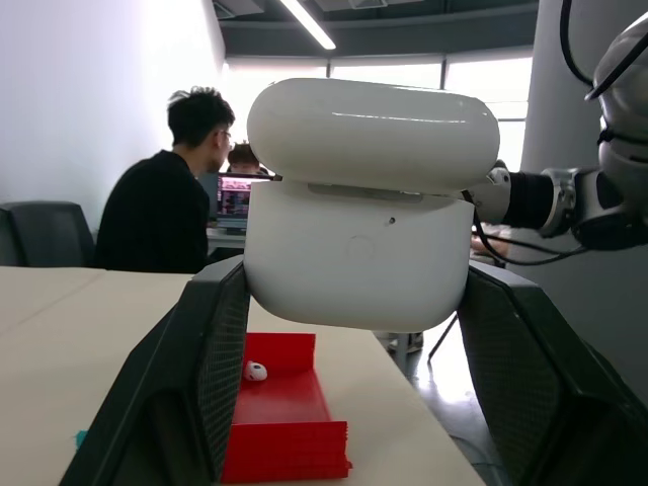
At what distance from the camera does point (x=414, y=324) appear, in centimeters? Return JSON.
Answer: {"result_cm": 8.7}
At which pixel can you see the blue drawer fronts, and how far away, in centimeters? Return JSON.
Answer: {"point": null, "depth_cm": null}
Would point (x=451, y=295) be more than 4 centimeters from the camera in this shot? Return JSON.
Answer: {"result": true}
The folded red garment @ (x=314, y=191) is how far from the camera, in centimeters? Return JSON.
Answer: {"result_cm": null}
